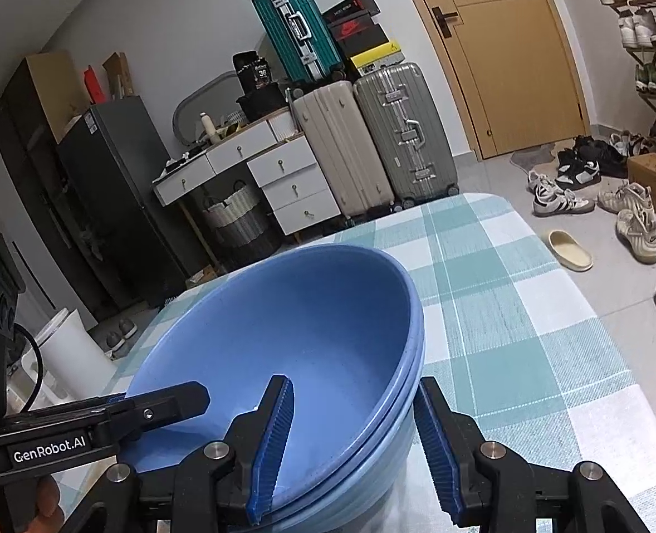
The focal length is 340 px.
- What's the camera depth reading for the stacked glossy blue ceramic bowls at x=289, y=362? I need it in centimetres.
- 22.7 cm
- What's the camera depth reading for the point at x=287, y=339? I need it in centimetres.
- 23.2 cm
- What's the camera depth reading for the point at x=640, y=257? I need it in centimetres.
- 70.6 cm
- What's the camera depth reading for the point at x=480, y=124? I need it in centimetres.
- 190.7 cm
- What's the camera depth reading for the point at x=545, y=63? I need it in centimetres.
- 159.1 cm
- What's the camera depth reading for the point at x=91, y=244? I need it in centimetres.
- 216.7 cm
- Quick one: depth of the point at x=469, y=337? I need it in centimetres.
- 25.8 cm
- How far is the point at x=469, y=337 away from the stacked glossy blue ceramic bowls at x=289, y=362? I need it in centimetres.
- 14.6 cm
